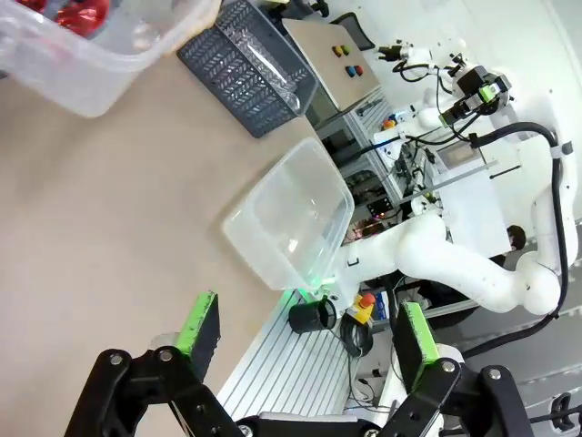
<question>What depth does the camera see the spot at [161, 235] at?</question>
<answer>~490 mm.</answer>
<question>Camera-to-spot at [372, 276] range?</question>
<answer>~852 mm.</answer>
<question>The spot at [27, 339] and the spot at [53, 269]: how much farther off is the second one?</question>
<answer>~56 mm.</answer>
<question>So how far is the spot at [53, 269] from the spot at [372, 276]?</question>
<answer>~733 mm.</answer>
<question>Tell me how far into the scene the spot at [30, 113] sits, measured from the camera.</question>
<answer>~358 mm.</answer>
